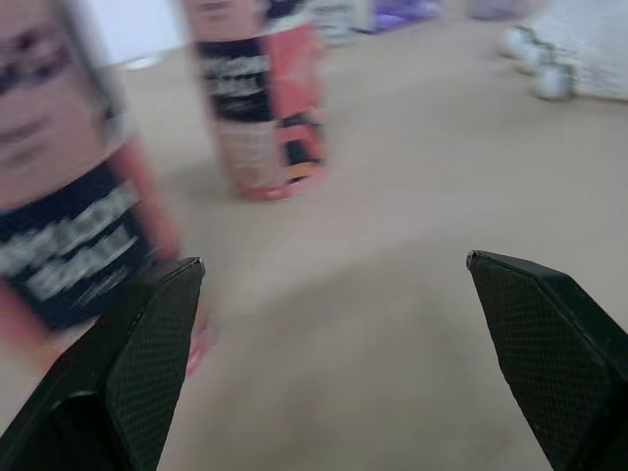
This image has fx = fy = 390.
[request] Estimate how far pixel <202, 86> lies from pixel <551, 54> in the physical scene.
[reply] 0.304 m
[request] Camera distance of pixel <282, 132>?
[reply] 0.219 m
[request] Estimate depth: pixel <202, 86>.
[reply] 0.201 m
